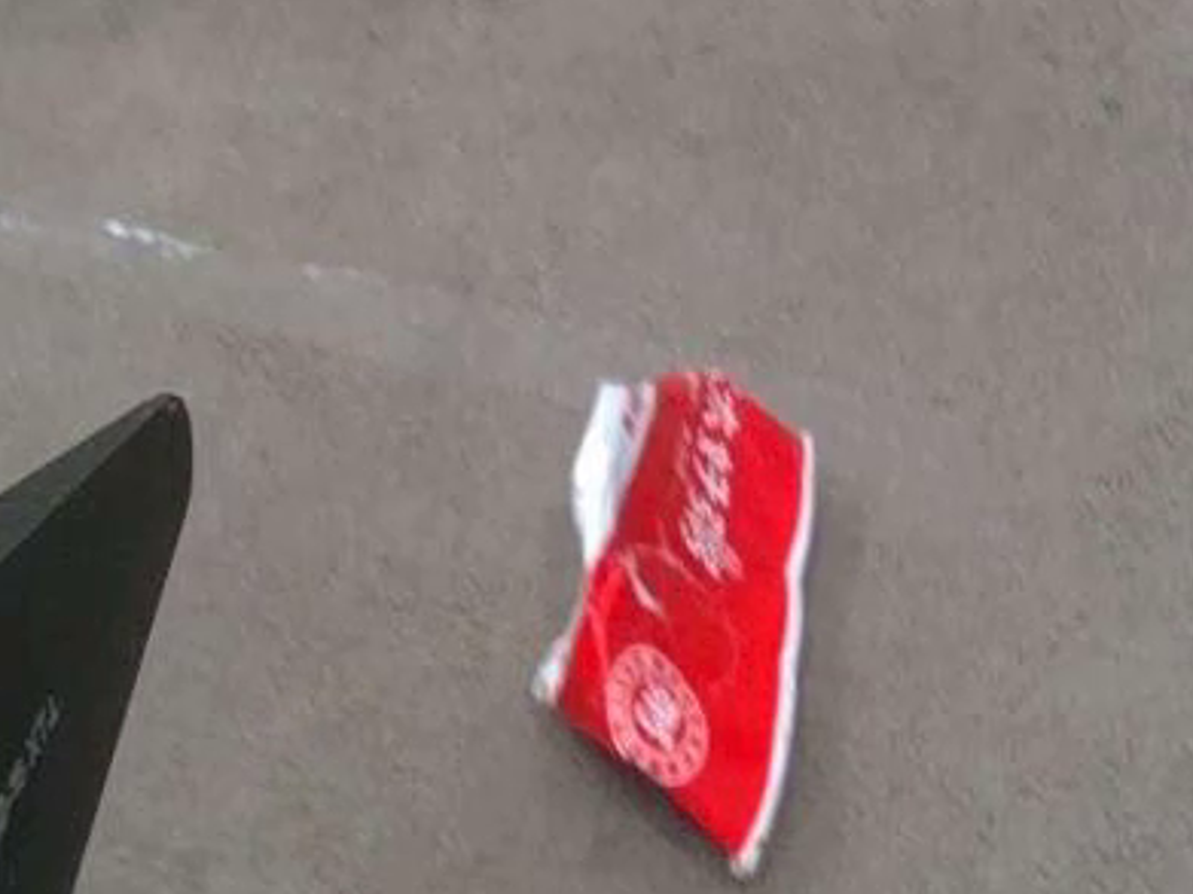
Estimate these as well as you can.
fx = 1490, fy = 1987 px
Depth reading at the crumpled red-and-white wrapper?
It's 53.9 centimetres away.
In the real world, how long is the crumpled red-and-white wrapper?
Roughly 15.1 centimetres at its longest.
